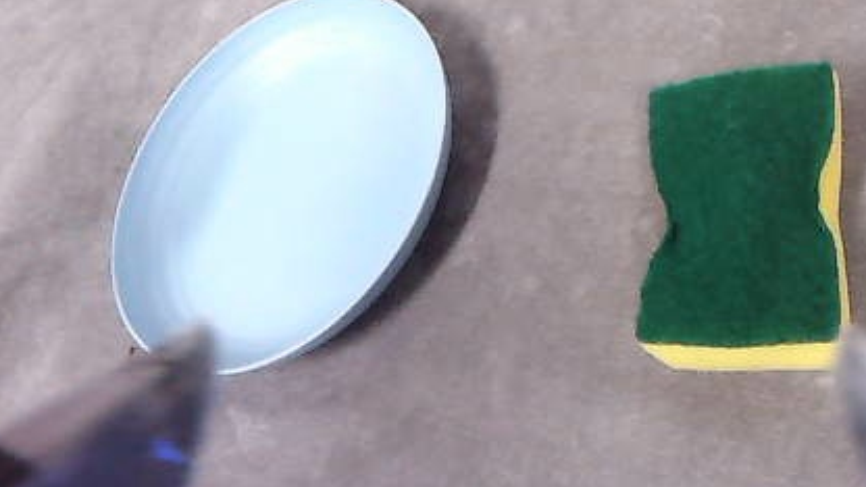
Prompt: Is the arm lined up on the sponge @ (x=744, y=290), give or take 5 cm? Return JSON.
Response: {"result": false}

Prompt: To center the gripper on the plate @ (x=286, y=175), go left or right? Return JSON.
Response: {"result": "left"}

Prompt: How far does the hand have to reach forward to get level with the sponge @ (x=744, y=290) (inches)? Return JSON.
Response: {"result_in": 6.0}

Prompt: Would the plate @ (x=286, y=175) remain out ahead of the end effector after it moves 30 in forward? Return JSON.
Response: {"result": false}

